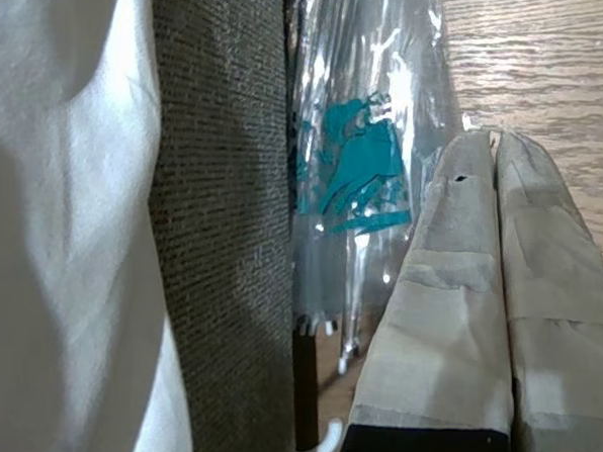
Q1. How far is the surface at (x=16, y=6) from me, looking through this camera? In meters, please.
A1. 0.188m.

Q2. Of the surface at (x=575, y=26) and the surface at (x=174, y=64), which is a longer way from the camera?
A2. The surface at (x=575, y=26).

Q3. What is the direct line distance between the surface at (x=174, y=64) and the surface at (x=408, y=31)? In meters, please.
A3. 0.253m.

Q4. is the surface at (x=516, y=116) closer than 0.41m to the camera
(Y/N)
A4. N.

Q5. Along the viewing direction, how far away is the surface at (x=449, y=54)? In meters, please.
A5. 0.527m.

